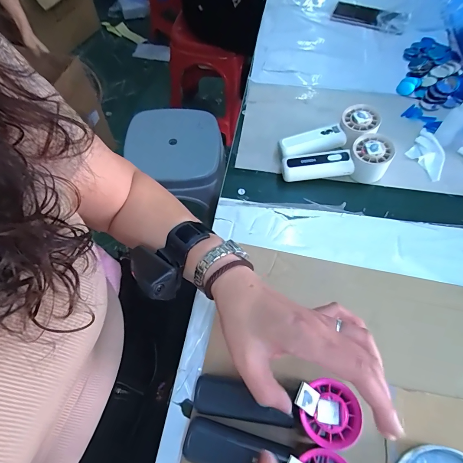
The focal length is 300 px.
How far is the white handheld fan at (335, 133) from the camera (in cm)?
47.0
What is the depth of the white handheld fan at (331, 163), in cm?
45.2
